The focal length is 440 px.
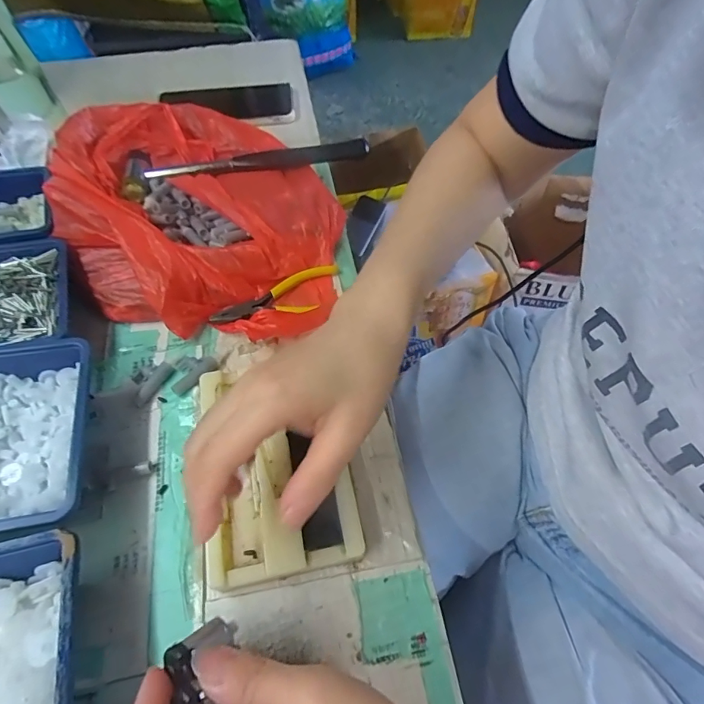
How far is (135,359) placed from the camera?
1.120 feet

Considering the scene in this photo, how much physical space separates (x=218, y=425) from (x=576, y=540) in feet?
0.835

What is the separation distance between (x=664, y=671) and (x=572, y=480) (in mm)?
141

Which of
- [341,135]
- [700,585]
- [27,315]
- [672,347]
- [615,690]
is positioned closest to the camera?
[672,347]

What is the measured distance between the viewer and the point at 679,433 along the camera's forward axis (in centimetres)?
19.9

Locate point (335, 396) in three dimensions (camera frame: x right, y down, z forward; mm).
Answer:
(-8, 21, 206)

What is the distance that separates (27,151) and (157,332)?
23.2 cm

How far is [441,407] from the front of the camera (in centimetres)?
36.4

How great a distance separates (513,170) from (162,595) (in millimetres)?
352

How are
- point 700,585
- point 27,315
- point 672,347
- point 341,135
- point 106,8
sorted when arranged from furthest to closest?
1. point 341,135
2. point 106,8
3. point 27,315
4. point 700,585
5. point 672,347

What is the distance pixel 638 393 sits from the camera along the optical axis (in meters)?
0.214

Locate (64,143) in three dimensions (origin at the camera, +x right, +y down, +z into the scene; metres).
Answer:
(-0.273, -0.198, 0.420)

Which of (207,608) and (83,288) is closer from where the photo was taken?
(207,608)

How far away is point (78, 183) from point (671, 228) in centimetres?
43.7

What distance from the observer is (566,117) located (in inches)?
9.81

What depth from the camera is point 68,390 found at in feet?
0.964

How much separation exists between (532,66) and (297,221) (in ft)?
0.692

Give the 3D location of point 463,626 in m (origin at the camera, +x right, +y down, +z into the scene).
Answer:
(0.086, 0.211, 0.340)

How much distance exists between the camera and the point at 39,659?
209 millimetres

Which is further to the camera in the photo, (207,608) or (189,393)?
(189,393)

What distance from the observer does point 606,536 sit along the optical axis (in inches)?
11.00

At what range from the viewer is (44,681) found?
0.202m

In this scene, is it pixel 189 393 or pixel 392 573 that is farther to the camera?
pixel 189 393
